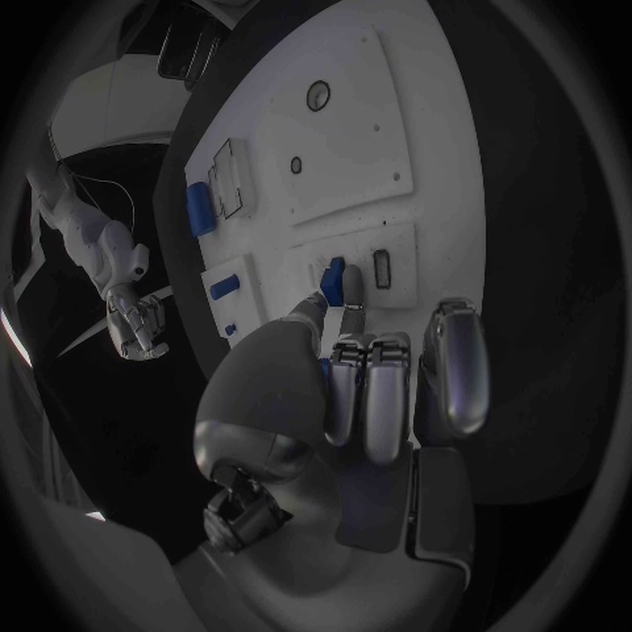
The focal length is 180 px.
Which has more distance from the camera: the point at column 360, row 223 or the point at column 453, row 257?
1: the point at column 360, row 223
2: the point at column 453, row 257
1
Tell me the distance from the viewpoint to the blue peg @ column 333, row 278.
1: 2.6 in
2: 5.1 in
2
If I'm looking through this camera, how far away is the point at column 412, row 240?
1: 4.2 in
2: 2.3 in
1
